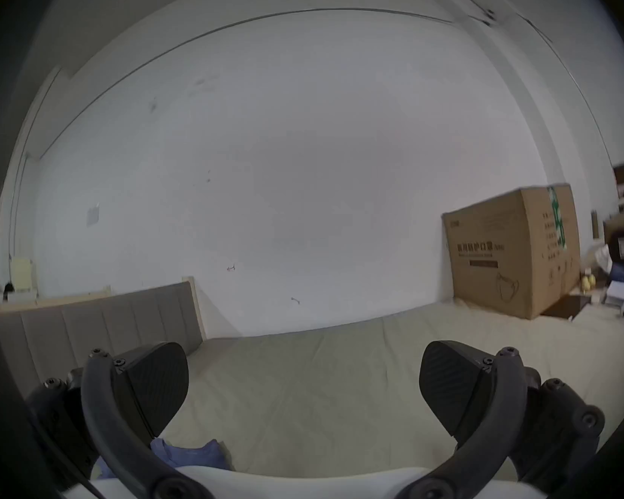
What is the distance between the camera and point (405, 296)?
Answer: 110.5 centimetres
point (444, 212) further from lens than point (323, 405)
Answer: Yes
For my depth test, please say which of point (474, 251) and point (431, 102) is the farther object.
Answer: Point (431, 102)
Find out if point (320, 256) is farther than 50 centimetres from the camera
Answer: Yes
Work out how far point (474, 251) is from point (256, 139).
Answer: 136.0 centimetres
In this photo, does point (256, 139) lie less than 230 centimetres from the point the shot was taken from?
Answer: Yes
